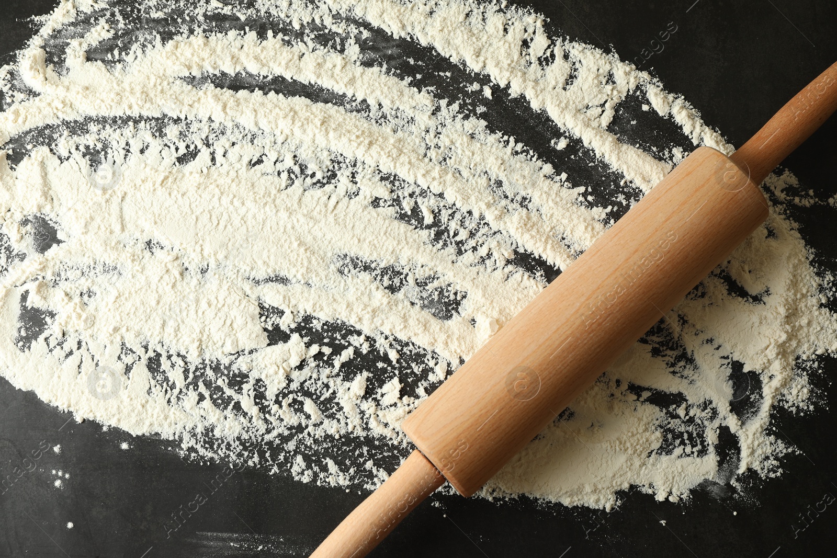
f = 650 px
Verify: width of the rolling pin barrel at (586,318) > 36 mm? Return JSON.
=> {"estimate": true}
In the real world, how long is the rolling pin barrel at (586,318)? Measure in millimetres. Return JSON.
=> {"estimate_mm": 240}
Estimate the camera's range to the rolling pin barrel at (586,318). Measure in millimetres. Return JSON.
=> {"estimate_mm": 362}
